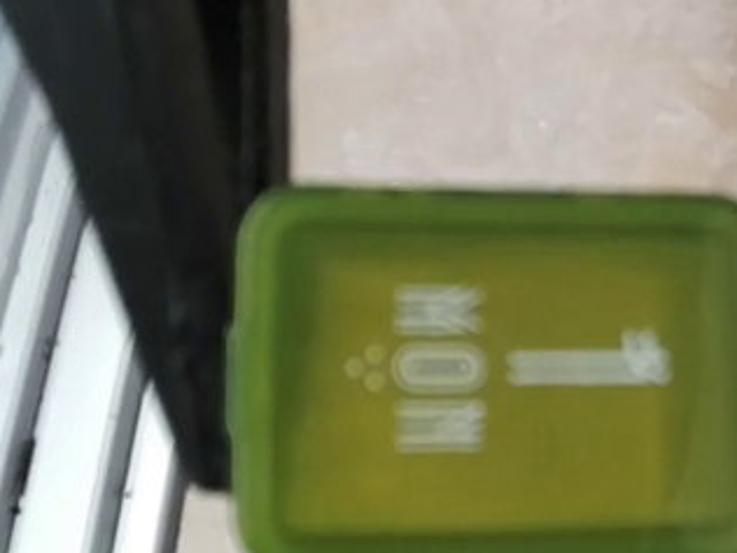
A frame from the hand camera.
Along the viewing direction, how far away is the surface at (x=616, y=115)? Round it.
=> Around 12 in.
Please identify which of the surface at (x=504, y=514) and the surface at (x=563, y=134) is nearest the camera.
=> The surface at (x=504, y=514).
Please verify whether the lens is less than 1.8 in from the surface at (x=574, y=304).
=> Nope.
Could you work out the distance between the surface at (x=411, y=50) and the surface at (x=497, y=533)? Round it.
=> Around 10 in.
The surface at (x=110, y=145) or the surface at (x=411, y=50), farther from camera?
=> The surface at (x=411, y=50).
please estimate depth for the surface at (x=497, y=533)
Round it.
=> Around 3 in.
